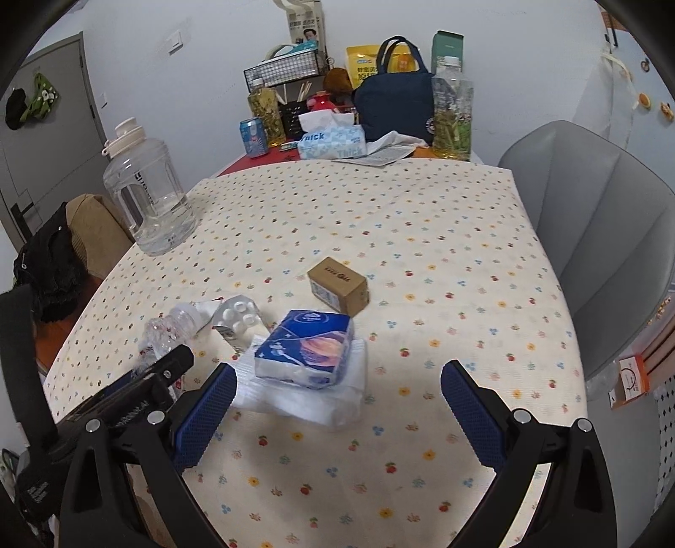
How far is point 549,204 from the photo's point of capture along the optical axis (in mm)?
407

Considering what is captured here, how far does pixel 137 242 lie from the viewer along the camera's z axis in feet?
1.106

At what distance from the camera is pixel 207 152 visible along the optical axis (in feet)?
3.191

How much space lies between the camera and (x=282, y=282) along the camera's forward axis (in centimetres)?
26.1

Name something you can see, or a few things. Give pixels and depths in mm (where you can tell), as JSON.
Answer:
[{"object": "small brown box", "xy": [340, 286], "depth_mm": 204}, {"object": "grey chair", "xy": [599, 236]}, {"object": "blue tissue pack", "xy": [306, 348], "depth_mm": 163}]

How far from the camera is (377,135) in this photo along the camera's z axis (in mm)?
525

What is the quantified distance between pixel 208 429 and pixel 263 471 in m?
0.098

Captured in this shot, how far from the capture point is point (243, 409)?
0.174 m

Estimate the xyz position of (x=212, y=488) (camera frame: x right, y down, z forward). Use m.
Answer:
(-0.090, 0.143, 0.129)

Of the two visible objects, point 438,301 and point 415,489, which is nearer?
point 415,489

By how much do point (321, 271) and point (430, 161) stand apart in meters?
0.363

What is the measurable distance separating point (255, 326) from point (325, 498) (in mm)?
140

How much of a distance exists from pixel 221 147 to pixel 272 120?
0.461 meters

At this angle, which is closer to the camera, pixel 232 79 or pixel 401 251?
pixel 401 251

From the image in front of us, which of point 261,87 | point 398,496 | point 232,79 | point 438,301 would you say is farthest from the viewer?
point 232,79

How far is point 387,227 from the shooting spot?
0.998ft

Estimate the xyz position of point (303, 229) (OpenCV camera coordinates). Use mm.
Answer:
(-43, -75, 320)

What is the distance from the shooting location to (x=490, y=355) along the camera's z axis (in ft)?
0.575
